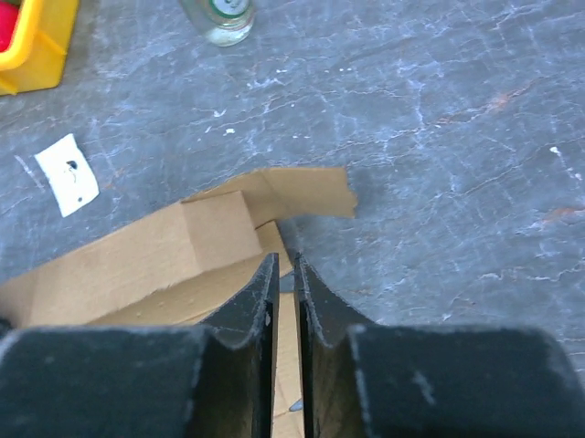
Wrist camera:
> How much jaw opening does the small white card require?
It measures about 4.3 cm.
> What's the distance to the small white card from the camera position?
36.3 cm.
